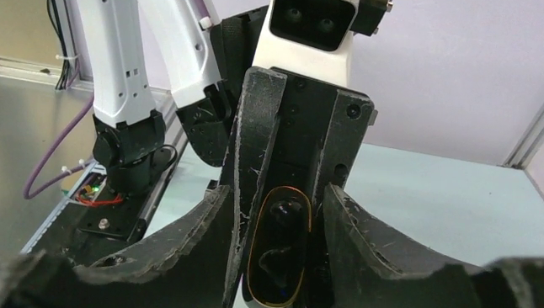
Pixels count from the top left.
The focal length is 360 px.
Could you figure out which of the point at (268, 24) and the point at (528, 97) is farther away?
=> the point at (528, 97)
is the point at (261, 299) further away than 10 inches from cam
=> nope
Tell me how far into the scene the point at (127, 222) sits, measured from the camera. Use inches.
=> about 20.3 inches
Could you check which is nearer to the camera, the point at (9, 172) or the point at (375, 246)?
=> the point at (375, 246)
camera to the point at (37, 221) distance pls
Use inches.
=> about 19.9 inches
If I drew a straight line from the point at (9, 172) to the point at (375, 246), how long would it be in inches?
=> about 25.6 inches
